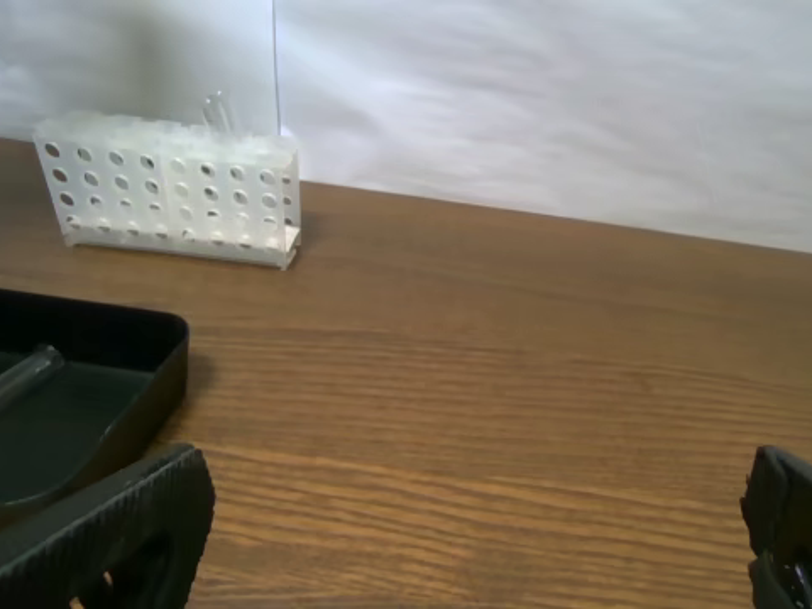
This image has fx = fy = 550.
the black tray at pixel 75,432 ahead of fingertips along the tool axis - 12.5 centimetres
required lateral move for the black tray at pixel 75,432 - left
